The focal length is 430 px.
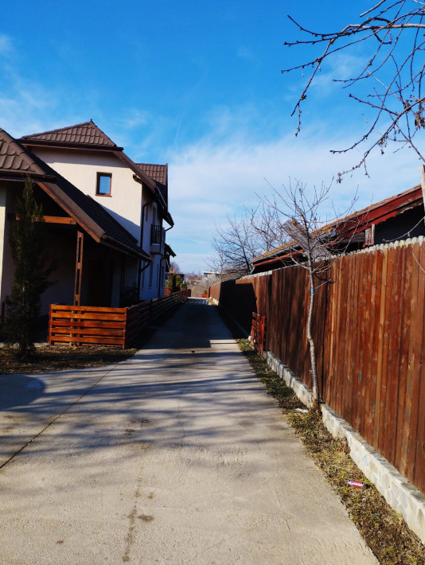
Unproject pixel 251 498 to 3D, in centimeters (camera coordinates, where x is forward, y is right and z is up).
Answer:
(349, 32, -177)

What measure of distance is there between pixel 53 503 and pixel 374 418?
2775 mm

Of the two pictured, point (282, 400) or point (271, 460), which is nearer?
point (271, 460)

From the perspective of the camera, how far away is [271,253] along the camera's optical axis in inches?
547

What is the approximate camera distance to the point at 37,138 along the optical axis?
59.3ft

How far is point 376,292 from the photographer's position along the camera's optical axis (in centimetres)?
401

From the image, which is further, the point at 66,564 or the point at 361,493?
the point at 361,493

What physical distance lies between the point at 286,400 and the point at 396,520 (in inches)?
135

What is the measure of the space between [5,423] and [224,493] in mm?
2907

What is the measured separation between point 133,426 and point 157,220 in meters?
21.3

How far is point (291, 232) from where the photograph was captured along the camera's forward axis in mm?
6519

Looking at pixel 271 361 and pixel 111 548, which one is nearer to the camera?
pixel 111 548

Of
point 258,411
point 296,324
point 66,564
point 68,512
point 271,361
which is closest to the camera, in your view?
point 66,564

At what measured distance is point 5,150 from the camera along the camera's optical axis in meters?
10.5

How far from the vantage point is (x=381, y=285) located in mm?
3889

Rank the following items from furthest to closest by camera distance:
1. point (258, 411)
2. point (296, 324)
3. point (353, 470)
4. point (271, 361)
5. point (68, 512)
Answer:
point (271, 361)
point (296, 324)
point (258, 411)
point (353, 470)
point (68, 512)

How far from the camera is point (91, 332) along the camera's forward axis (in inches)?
417

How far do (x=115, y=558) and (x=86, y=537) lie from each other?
1.00 feet

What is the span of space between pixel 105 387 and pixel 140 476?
10.7 feet

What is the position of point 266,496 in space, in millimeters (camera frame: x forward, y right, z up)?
(3546, 448, -1780)

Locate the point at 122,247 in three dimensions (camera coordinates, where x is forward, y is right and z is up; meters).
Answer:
(12.86, -2.70, 1.07)

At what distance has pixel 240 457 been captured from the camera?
4353 mm

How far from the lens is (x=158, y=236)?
2395 centimetres
